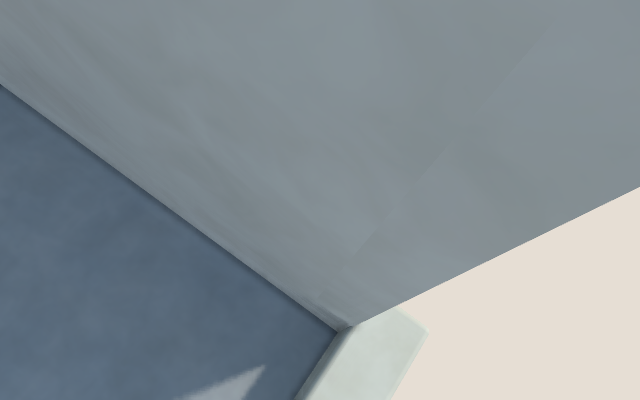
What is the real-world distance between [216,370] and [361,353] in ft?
2.38

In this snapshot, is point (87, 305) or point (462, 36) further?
point (87, 305)

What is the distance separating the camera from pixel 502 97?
599 mm

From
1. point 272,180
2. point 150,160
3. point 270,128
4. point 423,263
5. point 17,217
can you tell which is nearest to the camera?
point 270,128

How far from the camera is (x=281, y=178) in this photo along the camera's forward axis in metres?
1.27

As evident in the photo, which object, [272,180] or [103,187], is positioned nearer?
[272,180]

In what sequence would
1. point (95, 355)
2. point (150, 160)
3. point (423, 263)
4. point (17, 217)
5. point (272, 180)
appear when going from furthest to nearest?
1. point (17, 217)
2. point (95, 355)
3. point (150, 160)
4. point (272, 180)
5. point (423, 263)

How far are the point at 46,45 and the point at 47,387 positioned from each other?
1.54 meters

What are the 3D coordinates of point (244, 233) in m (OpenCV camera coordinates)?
(-0.304, 0.135, 2.014)

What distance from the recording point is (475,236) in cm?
90.5

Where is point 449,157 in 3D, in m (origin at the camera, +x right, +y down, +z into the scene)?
(0.197, -0.065, 0.761)

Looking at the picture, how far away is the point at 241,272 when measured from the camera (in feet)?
8.34

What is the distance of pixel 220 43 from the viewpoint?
0.91 metres

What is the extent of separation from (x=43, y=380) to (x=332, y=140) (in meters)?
2.06

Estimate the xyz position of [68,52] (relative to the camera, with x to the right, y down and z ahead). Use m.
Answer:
(-0.758, -0.444, 1.508)

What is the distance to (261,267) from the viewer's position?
2.37 metres

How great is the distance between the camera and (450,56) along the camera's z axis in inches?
23.53

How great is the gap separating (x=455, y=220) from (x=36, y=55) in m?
1.61

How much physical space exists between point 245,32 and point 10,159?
2288mm

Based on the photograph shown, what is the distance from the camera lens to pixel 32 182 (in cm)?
255.4

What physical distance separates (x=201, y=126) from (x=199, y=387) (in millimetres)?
1501

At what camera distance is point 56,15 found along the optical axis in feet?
4.31
